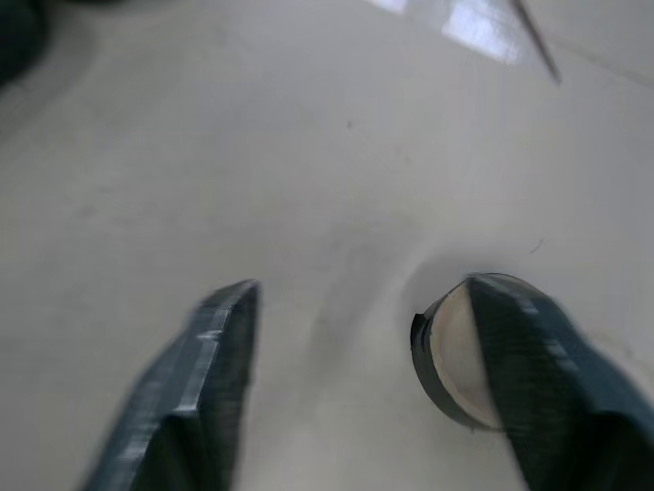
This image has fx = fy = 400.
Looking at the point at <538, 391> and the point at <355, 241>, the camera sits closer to the point at <538, 391>.
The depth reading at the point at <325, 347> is 0.13 meters.
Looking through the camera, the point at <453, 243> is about 0.16 meters away.
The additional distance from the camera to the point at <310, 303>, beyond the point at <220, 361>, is 0.07 meters.
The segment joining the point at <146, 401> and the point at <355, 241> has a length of 0.10 meters.
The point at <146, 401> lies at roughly 0.06 meters from the camera.
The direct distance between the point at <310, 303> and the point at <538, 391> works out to 0.08 meters.
